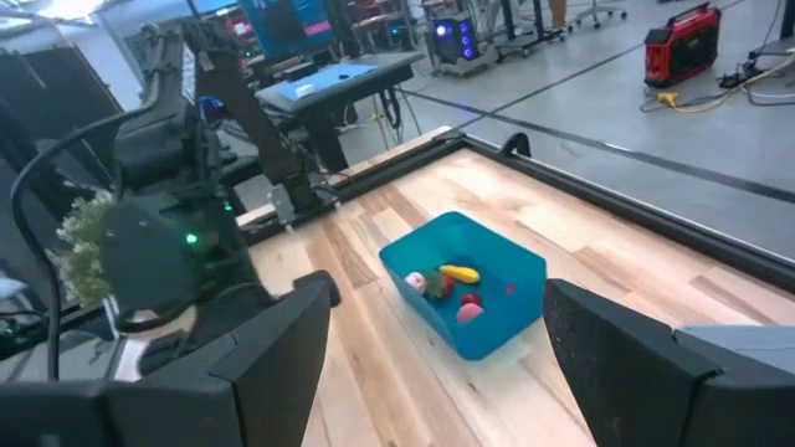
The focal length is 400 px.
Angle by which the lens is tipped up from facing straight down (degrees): 60
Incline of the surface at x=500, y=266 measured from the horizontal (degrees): 80
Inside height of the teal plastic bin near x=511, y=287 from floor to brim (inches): 2.4
